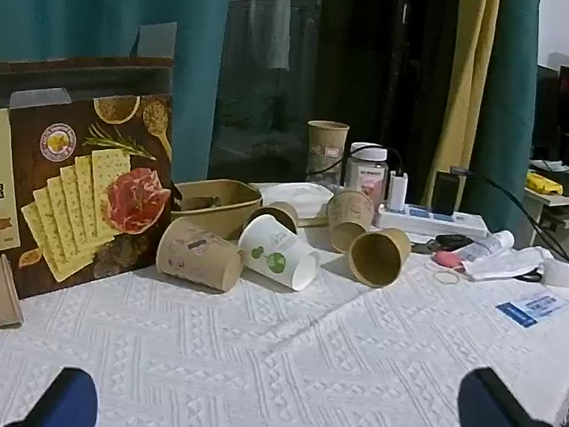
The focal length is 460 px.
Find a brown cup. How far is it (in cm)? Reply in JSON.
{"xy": [190, 253], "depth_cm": 52.5}
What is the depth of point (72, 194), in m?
0.48
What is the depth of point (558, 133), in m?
1.67
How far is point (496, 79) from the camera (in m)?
1.11
